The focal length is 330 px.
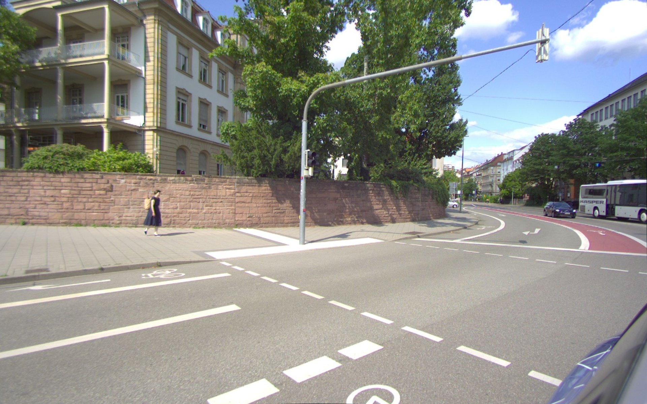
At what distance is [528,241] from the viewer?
13165mm

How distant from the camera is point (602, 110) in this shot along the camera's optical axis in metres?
63.3

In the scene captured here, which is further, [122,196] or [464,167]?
[464,167]

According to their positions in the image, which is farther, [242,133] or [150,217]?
[242,133]

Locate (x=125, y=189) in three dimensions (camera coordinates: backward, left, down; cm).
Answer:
(-1413, 819, -36)

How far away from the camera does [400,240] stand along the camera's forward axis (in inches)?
519

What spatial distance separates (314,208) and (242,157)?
4.39 meters

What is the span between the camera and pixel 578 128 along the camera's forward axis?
56.3m

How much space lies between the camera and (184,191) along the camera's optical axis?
14671mm

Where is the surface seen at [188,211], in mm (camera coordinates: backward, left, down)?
(-14743, 5751, 575)

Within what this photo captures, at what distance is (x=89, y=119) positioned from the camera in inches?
945

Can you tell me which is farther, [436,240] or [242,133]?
[242,133]

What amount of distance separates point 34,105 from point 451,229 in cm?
3584

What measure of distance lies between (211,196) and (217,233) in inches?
96.0

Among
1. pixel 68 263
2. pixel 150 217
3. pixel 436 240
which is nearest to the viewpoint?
pixel 68 263

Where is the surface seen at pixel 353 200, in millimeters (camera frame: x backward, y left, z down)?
(-18334, -1885, 144)

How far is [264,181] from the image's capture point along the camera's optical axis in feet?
51.9

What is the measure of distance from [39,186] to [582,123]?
71.1 meters

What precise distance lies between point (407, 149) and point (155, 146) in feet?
75.0

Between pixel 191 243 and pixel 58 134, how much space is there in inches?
840

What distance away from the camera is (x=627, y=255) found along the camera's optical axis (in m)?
9.86

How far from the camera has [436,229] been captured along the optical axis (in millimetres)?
17567

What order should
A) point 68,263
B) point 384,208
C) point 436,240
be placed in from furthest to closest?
point 384,208
point 436,240
point 68,263
